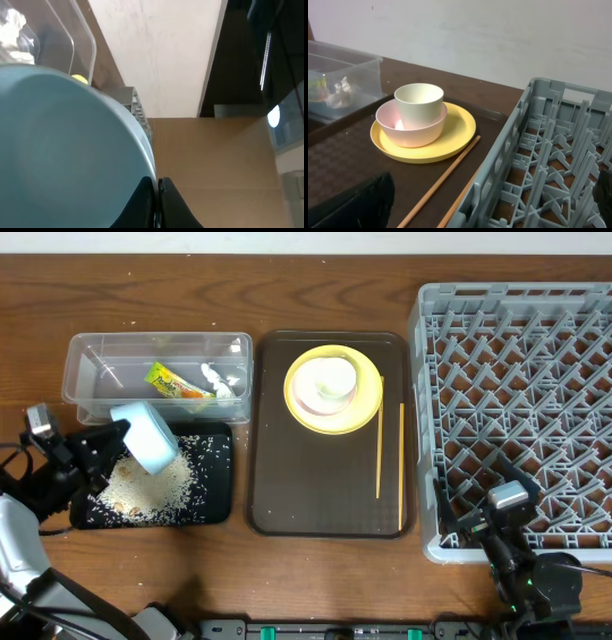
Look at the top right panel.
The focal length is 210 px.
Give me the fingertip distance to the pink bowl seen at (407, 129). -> 0.280m
